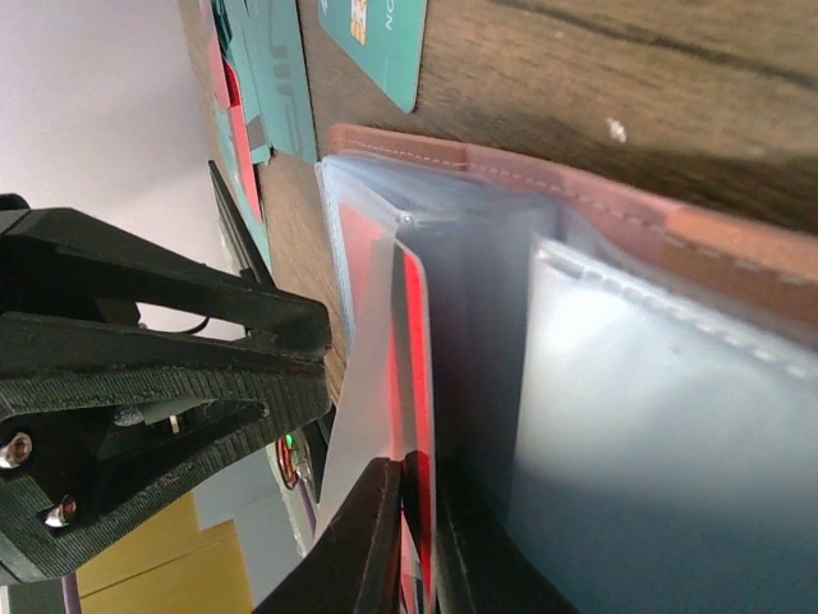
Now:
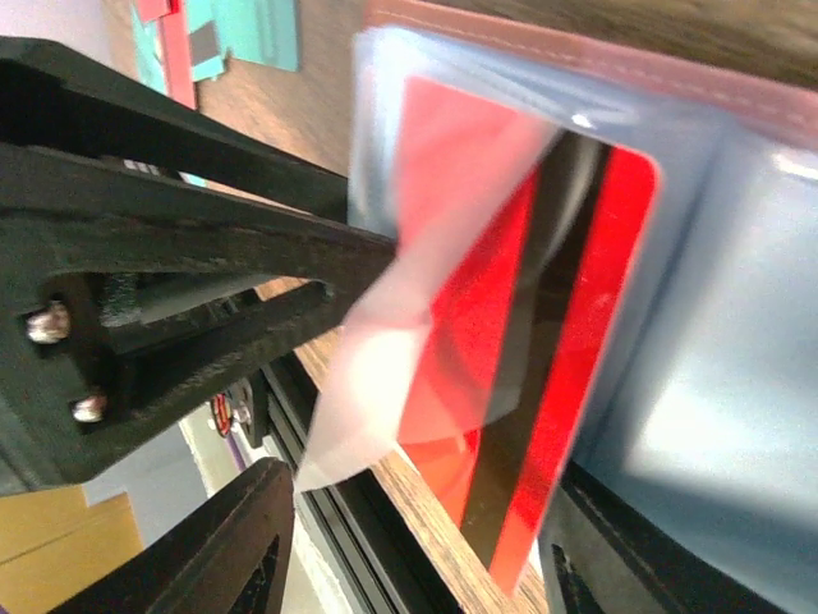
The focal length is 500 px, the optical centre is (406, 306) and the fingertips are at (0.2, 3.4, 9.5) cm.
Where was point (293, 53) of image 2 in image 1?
[313, 148]
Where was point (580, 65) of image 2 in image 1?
[468, 170]
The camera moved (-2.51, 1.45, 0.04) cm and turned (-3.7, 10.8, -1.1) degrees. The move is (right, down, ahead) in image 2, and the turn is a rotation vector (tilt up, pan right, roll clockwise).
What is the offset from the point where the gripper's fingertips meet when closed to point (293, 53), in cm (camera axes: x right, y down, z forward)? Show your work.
In image 1: (313, 148)
Lens distortion: small
Without the rotation = (313, 148) rotated by (3.7, -10.8, 1.1) degrees = (211, 99)
Disparity in x = 211 − 293 = -82 px
Pixels from centre = 211 − 406 = -195 px
Depth = (focal length × move right − pixels from centre × move ahead) ÷ disparity = (500 × (-2.51) − (-195) × 0.04) ÷ (-82) = (-1255 − (-7.8)) ÷ (-82) = -1247.2 ÷ (-82) = 15.2 cm
Right of the camera = (x − centre x) × depth ÷ focal length = (293 − 406) × 15.2 ÷ 500 = -3.4 cm
Down from the camera = (y − centre y) × depth ÷ focal length = (53 − 306) × 15.2 ÷ 500 = -7.7 cm
Offset = (right, down, depth) − fingertips = (-3.4, -7.7, 15.2) − (0.2, 3.4, 9.5) = (-3.6, -11.1, 5.7) cm
Between the fingers? no
